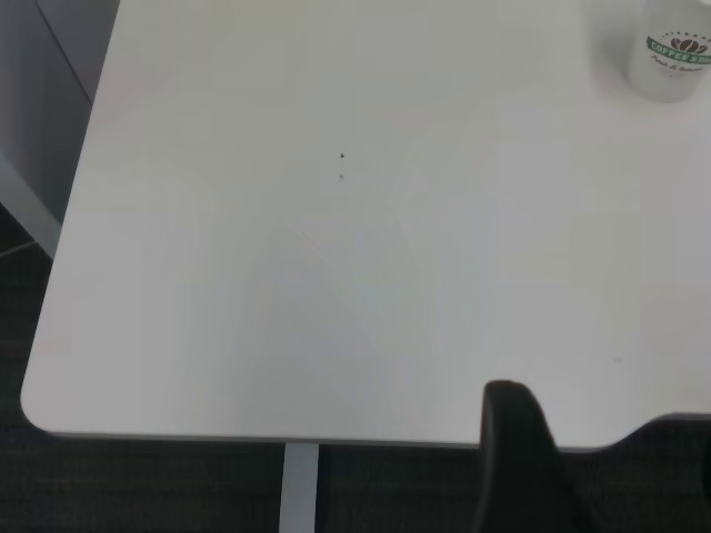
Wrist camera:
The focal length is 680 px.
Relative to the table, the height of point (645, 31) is 0.050 m.
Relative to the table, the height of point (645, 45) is 0.040 m.
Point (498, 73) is 0.000 m above the table.
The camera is 0.481 m above the table.
